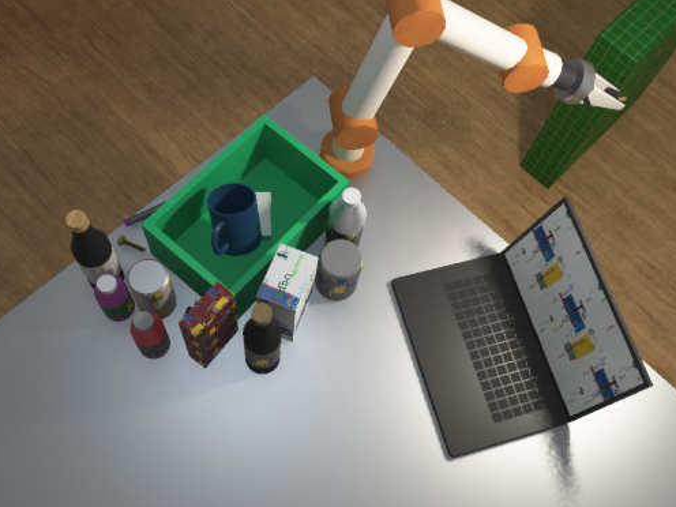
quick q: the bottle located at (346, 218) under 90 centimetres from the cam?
no

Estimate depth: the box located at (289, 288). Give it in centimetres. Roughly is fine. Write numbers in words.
one hundred eighteen centimetres

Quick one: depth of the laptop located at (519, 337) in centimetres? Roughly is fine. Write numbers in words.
one hundred thirty-four centimetres

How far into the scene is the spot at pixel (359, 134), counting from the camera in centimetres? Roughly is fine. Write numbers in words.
one hundred thirty-two centimetres

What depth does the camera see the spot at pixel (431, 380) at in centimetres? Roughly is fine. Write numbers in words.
one hundred twenty-nine centimetres

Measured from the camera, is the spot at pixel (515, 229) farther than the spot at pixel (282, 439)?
yes

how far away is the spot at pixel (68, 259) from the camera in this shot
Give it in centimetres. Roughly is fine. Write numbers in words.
two hundred ten centimetres

